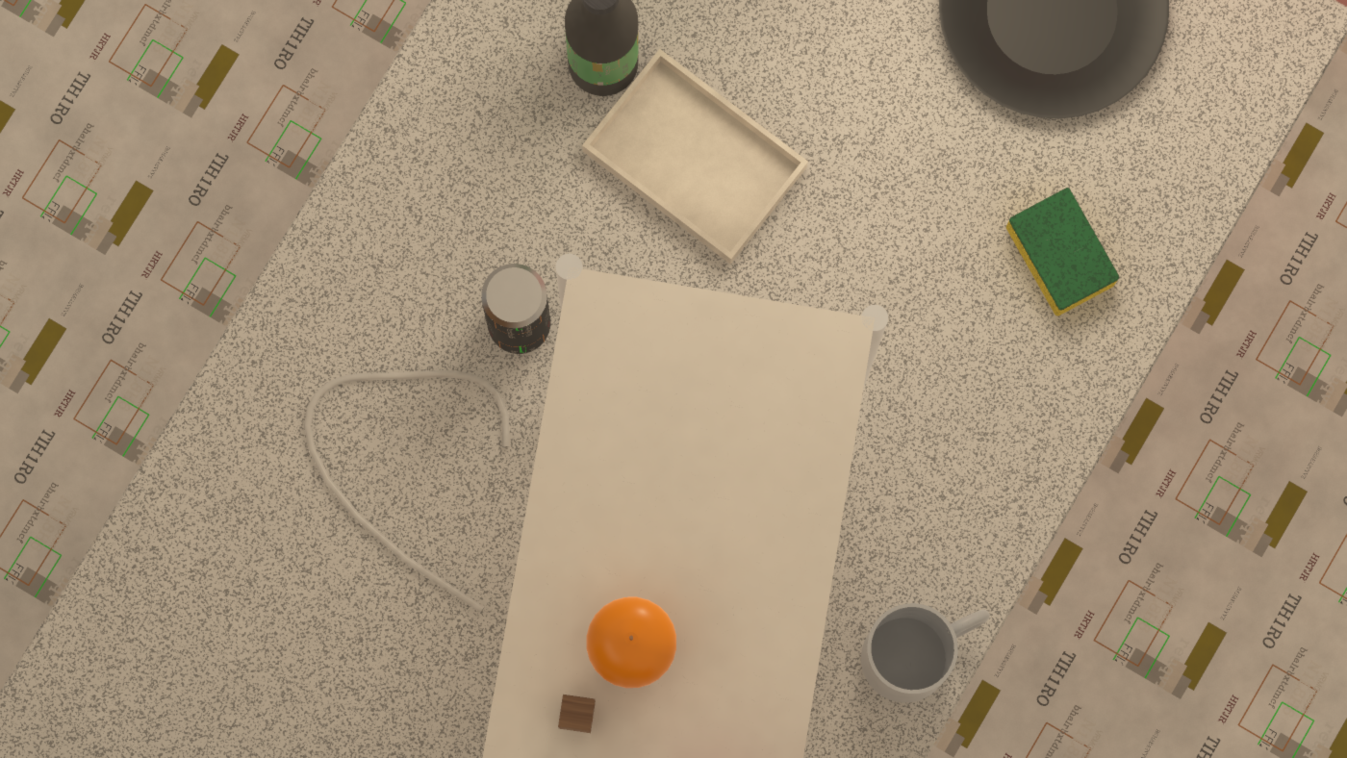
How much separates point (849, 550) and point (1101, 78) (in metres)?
0.46

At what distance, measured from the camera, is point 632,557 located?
2681 mm

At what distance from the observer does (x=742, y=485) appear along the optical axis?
105.90 inches

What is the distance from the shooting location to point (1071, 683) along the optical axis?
393.6 centimetres

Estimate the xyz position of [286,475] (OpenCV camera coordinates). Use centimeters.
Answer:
(-32.3, 8.1, 321.5)

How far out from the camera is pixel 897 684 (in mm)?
3187

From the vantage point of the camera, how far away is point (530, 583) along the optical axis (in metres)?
2.68

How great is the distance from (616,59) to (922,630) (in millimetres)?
535

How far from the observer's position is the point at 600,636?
103.19 inches

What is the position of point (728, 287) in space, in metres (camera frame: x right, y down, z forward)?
(0.047, -0.077, 3.243)

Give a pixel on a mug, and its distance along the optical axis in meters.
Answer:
(913, 650), 3.191 meters

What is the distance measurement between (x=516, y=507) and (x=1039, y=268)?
1.572 feet

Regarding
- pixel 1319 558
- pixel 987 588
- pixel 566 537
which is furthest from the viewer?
pixel 1319 558

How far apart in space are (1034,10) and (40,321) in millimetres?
1221

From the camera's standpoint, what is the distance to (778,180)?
325.5cm

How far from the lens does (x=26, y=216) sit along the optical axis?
4005mm

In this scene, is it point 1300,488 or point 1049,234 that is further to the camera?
point 1300,488

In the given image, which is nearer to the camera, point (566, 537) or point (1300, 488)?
point (566, 537)
